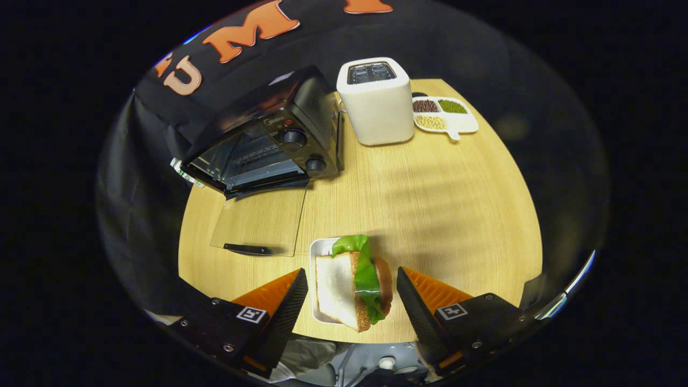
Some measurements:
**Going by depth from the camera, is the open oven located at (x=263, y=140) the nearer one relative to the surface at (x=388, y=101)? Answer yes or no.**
no

